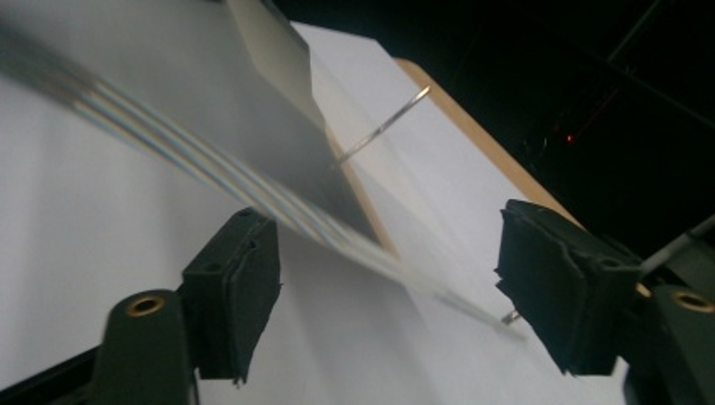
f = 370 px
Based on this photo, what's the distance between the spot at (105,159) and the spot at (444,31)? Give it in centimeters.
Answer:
130.0 cm
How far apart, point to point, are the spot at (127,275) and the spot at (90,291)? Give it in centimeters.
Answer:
1.6 cm
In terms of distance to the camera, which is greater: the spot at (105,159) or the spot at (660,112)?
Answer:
the spot at (660,112)
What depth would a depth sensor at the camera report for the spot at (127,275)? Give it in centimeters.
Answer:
18.5 cm
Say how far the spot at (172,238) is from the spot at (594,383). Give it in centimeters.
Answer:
29.1 cm
